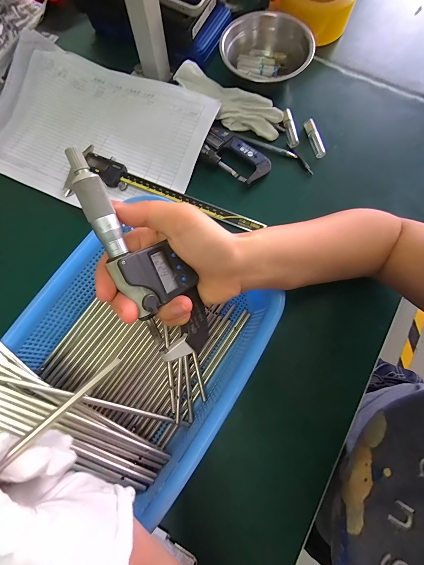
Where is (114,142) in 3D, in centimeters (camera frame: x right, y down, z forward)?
(-14.1, -20.2, 38.9)

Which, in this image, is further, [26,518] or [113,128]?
[113,128]

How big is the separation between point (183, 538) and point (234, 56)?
605 mm

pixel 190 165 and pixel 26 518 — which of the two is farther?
pixel 190 165

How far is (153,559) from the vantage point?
0.17 meters

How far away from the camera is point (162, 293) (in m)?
0.19

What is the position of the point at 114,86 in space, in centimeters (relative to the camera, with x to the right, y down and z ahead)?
(-14.5, -29.0, 39.9)

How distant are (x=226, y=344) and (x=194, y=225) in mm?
174

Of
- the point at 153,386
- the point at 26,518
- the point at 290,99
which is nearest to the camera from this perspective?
the point at 26,518

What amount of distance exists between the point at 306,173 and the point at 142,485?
1.370 ft

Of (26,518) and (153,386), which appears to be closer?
(26,518)

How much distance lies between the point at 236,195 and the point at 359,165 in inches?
6.83

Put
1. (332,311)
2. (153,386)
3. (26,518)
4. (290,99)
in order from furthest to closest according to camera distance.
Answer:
(290,99), (332,311), (153,386), (26,518)

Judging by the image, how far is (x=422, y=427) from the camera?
0.21m

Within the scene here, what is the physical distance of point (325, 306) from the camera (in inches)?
13.96

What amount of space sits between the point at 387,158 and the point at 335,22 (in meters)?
0.24

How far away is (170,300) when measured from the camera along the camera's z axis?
0.19 m

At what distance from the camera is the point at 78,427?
257 mm

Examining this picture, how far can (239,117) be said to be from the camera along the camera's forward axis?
15.06 inches

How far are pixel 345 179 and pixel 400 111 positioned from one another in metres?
0.13

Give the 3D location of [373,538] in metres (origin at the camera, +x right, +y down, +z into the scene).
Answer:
(0.121, 0.192, 0.202)

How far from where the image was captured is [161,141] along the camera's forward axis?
377 mm

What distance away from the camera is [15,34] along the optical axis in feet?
1.26
